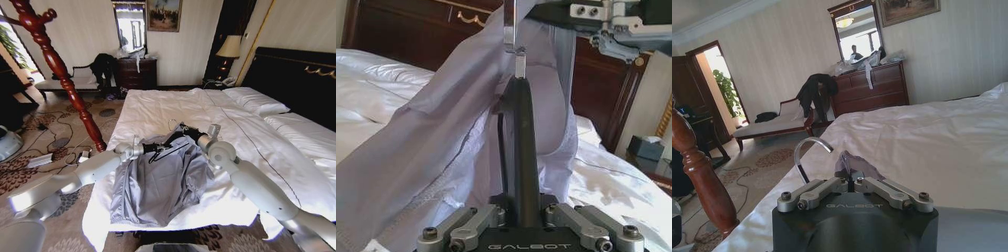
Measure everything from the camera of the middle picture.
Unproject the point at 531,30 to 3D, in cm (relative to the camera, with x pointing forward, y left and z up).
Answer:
(24.8, -2.3, 7.9)

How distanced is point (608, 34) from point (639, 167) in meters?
1.244

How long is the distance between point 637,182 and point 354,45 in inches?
78.22

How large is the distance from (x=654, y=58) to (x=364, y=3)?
1.829 m

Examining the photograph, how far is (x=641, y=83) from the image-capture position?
1680 millimetres

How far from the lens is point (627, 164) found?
97.2cm

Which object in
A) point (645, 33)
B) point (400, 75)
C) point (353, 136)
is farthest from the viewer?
point (400, 75)

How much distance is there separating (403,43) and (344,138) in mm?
1450

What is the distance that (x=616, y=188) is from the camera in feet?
2.465

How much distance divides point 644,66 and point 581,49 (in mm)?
357

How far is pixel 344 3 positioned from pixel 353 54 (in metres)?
0.623

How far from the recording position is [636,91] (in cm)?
167.7

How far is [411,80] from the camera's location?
1.563 meters

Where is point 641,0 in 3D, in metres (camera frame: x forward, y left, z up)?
(0.211, -0.096, 0.088)

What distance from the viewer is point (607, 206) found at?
2.238ft

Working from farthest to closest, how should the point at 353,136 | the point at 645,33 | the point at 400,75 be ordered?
the point at 400,75 → the point at 353,136 → the point at 645,33

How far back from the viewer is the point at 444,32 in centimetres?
188.6

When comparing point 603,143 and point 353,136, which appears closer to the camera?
point 353,136

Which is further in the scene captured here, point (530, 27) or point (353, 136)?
point (353, 136)

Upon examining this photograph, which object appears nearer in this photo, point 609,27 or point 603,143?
point 609,27

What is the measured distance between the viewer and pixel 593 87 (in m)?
1.736

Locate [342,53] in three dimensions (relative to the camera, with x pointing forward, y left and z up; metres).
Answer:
(1.674, 0.901, 0.404)

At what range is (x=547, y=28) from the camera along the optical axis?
25.1cm
